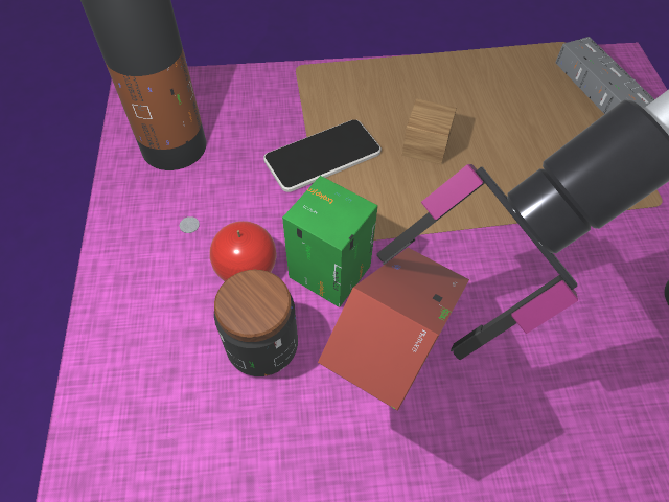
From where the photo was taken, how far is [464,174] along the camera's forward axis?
472mm

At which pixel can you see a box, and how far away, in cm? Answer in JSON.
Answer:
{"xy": [392, 325], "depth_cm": 42.8}

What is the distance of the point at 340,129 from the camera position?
780mm

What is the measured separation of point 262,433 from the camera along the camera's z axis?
1.838 ft

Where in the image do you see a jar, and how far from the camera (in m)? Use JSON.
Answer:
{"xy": [256, 322], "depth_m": 0.518}

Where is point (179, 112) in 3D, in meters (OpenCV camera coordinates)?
(-0.188, -0.168, 0.679)

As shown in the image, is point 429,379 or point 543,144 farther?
point 543,144

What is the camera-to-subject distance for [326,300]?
643 millimetres

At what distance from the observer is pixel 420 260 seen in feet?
1.92

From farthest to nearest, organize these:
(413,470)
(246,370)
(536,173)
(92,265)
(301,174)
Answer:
(301,174) → (92,265) → (246,370) → (413,470) → (536,173)

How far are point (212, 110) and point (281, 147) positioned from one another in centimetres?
13.3

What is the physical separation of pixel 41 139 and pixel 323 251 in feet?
6.18

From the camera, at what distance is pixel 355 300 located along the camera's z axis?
0.43 m

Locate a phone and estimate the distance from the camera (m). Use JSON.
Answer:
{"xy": [321, 155], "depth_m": 0.753}

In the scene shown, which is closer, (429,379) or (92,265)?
(429,379)

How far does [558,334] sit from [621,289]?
104 millimetres

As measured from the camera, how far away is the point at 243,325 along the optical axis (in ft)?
1.69

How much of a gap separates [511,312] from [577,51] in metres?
0.54

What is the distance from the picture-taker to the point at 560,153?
0.44 metres

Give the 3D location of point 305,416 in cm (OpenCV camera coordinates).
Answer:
(-2.9, 16.8, 57.0)
